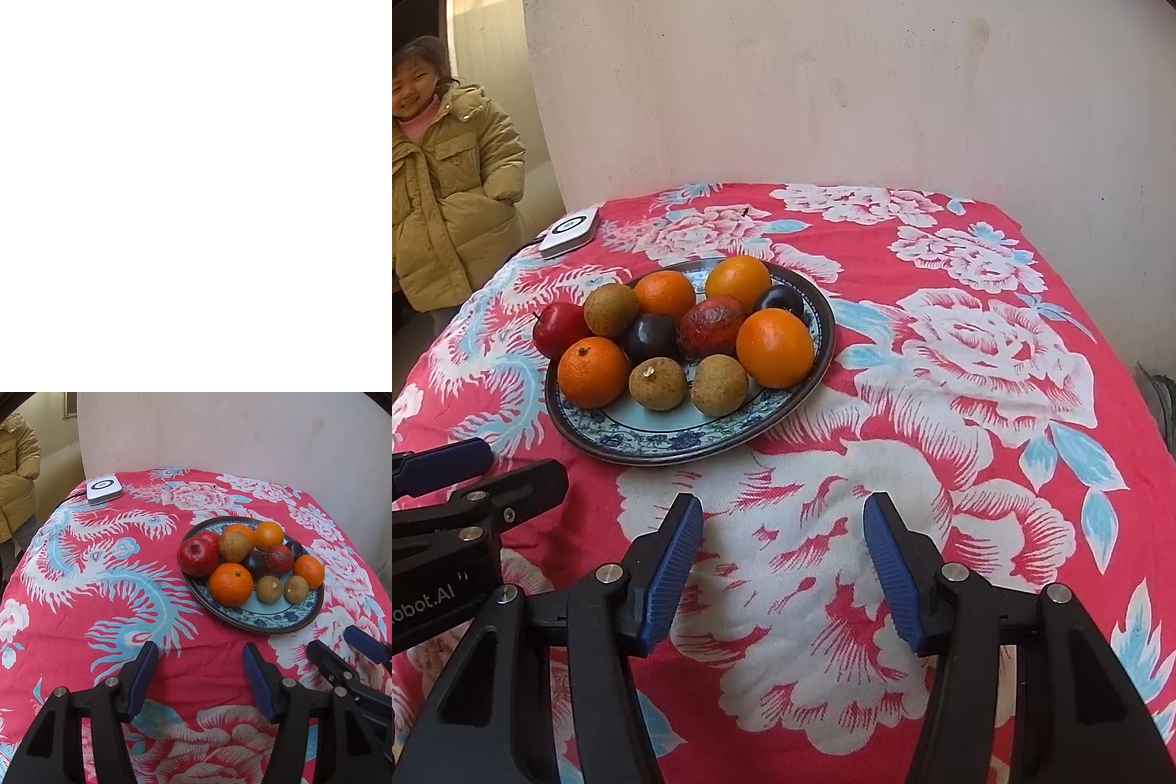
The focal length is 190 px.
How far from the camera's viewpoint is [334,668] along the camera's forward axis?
0.305ft

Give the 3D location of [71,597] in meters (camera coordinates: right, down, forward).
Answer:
(-0.114, 0.007, 0.141)

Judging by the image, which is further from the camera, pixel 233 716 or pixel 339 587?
pixel 339 587

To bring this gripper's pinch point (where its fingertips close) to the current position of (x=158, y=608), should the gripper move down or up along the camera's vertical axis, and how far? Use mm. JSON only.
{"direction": "up", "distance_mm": 26}

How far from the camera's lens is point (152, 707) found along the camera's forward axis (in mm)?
98

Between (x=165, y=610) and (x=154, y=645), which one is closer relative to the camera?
(x=154, y=645)

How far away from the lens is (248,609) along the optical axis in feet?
0.483

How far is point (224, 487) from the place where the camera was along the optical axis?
304mm

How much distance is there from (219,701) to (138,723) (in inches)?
2.19

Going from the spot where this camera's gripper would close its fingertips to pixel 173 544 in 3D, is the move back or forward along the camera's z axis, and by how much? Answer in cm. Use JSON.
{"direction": "forward", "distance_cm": 6.3}

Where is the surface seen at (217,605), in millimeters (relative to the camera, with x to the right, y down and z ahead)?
(16, 13, 140)

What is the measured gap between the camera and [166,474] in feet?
1.061

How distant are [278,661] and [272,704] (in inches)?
2.85

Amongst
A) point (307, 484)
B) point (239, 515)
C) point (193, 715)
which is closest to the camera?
point (193, 715)

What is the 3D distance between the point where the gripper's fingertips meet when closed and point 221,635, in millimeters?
20

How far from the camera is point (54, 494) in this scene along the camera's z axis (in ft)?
3.672

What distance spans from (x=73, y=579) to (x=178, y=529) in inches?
5.03

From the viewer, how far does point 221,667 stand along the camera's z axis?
0.393 ft

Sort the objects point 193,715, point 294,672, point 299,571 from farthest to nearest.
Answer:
point 299,571
point 294,672
point 193,715

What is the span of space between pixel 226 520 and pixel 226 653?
151mm

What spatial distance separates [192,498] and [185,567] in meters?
0.174

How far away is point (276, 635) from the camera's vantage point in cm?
13.6

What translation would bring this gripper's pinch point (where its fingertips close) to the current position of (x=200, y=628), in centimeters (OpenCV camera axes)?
(0.2, -1.2, 0.8)

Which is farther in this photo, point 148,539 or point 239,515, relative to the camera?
point 239,515

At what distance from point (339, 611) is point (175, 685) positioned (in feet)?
0.600

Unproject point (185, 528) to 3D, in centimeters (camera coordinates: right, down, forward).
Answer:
(-1.3, -7.1, 21.2)

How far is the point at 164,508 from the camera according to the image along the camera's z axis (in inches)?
9.31
